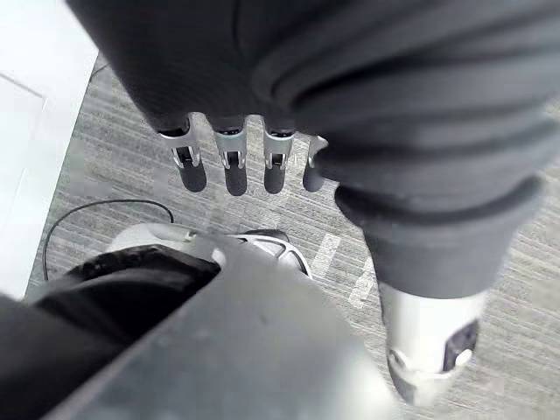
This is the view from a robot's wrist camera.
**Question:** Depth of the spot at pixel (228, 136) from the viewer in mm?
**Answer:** 152 mm

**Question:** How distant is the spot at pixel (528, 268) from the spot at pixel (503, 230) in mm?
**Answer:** 849 mm

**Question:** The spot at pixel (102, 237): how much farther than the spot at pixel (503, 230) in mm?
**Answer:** 528 mm

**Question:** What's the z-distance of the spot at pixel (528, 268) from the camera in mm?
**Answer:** 692 mm

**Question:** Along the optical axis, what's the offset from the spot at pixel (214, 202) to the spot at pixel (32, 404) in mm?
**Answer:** -570 mm

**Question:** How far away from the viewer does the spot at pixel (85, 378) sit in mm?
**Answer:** 79 mm

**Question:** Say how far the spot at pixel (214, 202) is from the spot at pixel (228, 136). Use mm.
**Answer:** 505 mm

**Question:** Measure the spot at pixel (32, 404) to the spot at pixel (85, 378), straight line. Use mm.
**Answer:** 13 mm

